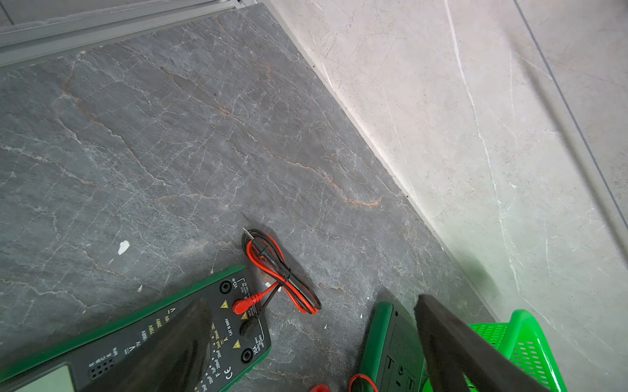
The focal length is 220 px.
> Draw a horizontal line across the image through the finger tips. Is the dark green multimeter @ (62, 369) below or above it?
Below.
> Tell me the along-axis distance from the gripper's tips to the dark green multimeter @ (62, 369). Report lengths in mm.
9 millimeters.
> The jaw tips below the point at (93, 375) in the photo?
No.
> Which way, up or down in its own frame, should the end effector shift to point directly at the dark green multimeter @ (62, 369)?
Down.
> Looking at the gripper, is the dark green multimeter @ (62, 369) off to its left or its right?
Left.
